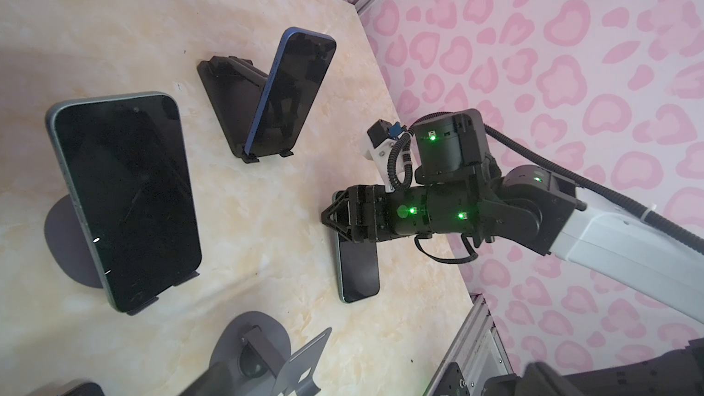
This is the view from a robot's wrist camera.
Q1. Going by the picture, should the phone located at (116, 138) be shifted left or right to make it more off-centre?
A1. left

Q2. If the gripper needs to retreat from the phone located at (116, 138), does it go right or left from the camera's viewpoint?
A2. right

